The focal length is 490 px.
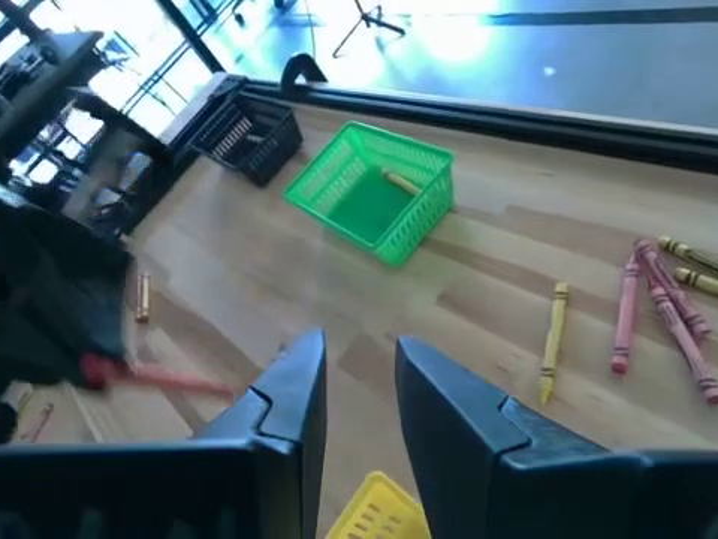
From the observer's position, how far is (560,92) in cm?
169.9

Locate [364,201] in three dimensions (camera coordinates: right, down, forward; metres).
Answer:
(0.005, -0.073, 0.524)

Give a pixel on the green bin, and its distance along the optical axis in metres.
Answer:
(373, 189), 0.527 metres

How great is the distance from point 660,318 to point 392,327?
0.636 feet

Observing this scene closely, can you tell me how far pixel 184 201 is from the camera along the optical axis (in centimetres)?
70.3

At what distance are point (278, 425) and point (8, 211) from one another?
18.5 cm

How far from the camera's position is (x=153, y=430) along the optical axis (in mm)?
477

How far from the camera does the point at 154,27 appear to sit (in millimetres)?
2901

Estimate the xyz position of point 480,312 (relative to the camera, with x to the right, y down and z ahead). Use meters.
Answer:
(0.096, 0.034, 0.395)

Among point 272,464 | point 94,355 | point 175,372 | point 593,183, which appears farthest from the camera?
point 175,372

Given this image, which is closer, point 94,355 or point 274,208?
point 94,355

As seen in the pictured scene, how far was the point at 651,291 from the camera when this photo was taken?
1.134 feet

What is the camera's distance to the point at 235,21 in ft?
10.733

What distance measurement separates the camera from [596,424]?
31.6cm

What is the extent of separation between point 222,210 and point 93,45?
61.5 centimetres

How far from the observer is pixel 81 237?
20.9 cm

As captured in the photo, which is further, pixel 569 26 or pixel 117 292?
pixel 569 26
